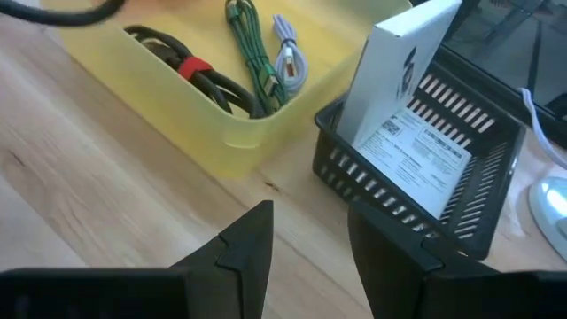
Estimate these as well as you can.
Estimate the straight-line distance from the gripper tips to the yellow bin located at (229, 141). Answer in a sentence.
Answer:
The separation between the fingertips and the yellow bin located at (229, 141) measures 2.3 inches.
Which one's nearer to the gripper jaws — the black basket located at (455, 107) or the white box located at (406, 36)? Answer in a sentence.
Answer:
Between the white box located at (406, 36) and the black basket located at (455, 107), the end-of-arm tool is nearest to the white box.
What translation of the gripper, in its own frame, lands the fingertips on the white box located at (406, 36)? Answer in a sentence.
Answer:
In the end effector's own frame, reaching the white box located at (406, 36) takes a move of 2.0 inches right, 2.5 inches up and 2.4 inches forward.
